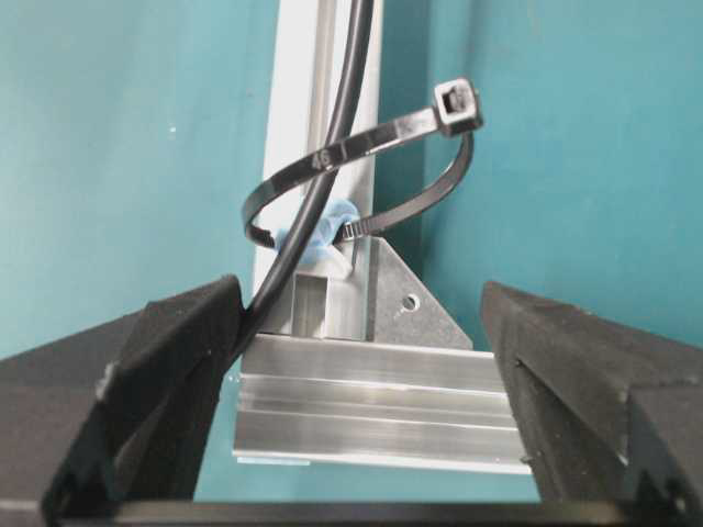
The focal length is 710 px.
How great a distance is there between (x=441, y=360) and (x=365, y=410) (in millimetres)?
23

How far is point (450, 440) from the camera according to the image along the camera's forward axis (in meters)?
0.174

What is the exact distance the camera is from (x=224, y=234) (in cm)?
20.8

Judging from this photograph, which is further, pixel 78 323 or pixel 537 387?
pixel 78 323

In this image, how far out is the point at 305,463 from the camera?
0.194m

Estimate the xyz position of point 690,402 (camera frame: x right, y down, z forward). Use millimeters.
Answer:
(38, 14, 80)

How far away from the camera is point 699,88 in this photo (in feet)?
0.815

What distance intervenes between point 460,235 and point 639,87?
8.8 centimetres

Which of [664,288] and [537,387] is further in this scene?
[664,288]

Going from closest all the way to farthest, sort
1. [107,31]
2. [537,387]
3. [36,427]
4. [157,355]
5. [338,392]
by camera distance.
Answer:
[36,427]
[157,355]
[537,387]
[338,392]
[107,31]

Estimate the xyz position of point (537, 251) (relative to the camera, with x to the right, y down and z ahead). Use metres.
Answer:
(0.059, -0.007, 0.222)

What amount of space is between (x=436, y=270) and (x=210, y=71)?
0.093 meters

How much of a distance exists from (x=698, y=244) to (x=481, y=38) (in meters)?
0.098

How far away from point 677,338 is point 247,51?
16.2cm

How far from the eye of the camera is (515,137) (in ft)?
0.762

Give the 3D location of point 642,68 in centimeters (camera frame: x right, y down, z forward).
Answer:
(10.2, -7.1, 24.7)

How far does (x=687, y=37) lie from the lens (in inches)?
9.99

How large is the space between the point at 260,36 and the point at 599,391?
0.575ft

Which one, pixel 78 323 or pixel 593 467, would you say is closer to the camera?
pixel 593 467

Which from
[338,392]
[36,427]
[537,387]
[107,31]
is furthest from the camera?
[107,31]

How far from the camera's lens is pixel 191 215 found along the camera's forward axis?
0.208m

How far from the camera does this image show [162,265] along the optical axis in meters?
0.203

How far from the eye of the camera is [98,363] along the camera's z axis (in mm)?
87
